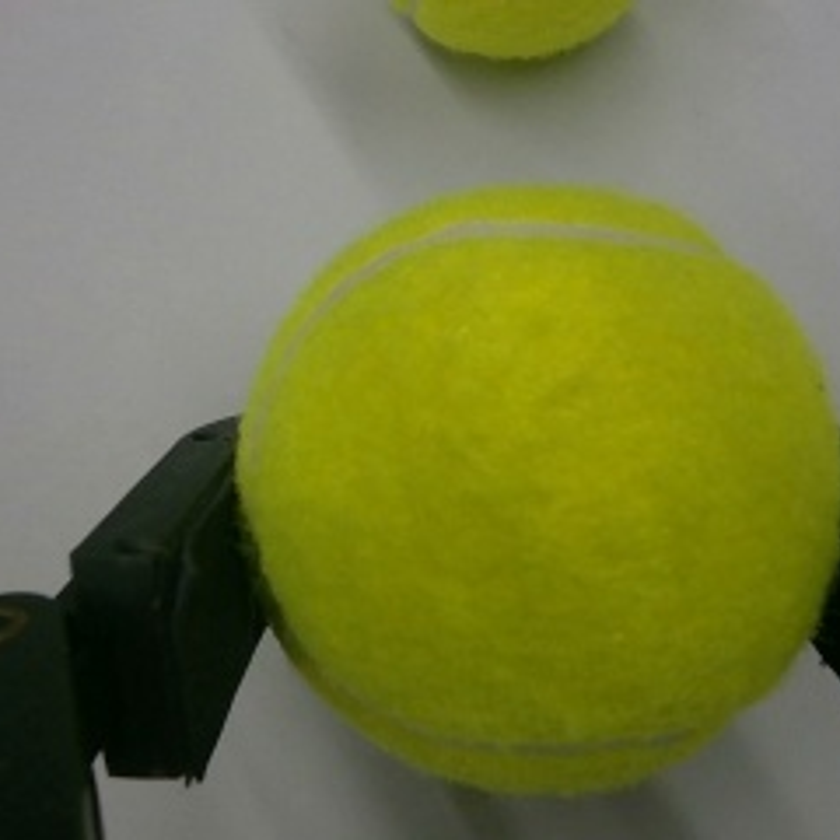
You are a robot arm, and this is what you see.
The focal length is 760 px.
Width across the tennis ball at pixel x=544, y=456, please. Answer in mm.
about 57 millimeters
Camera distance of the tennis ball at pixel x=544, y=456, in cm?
about 6.2 centimeters
